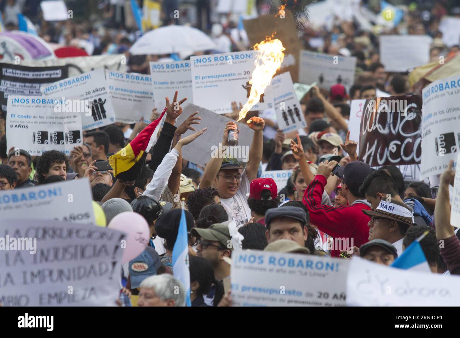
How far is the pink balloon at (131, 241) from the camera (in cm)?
443.8
